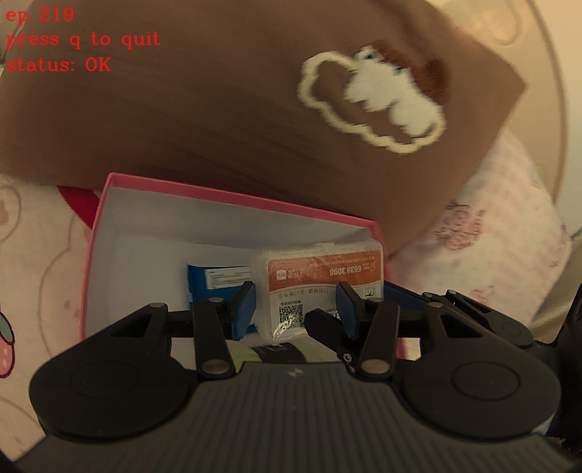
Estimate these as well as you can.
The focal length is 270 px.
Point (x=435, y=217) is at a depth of 14 inches.
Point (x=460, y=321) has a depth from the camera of 3 inches.
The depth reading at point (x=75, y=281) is 8 inches.
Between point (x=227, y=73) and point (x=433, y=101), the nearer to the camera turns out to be point (x=227, y=73).
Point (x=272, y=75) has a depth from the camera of 8 inches.
